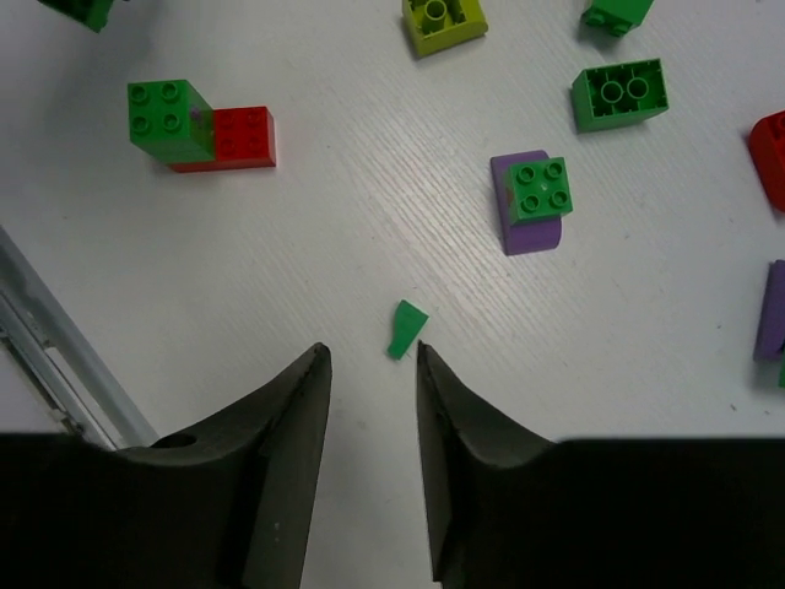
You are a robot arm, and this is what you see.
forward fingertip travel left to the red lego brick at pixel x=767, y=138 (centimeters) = 18.4
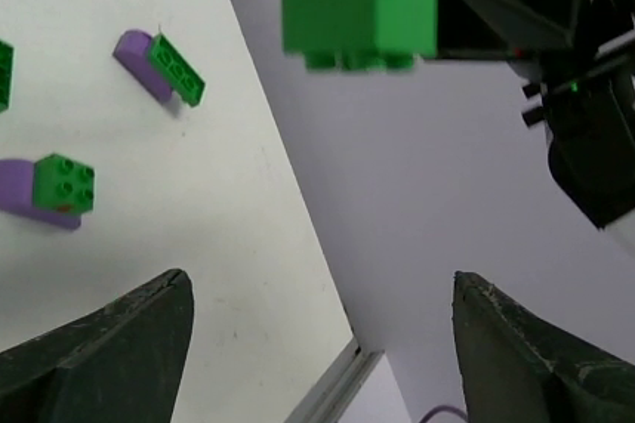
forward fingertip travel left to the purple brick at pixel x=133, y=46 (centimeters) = 34.8
